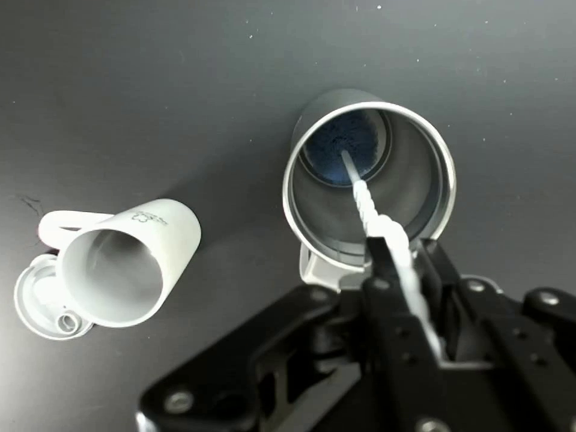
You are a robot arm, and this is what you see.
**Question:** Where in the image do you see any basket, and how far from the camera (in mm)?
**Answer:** I can't see the basket here.

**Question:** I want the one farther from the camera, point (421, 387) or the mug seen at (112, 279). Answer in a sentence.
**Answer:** The mug seen at (112, 279) is more distant.

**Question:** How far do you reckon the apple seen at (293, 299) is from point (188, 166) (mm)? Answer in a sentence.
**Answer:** I can't answer that: there isn't an apple in the photo.

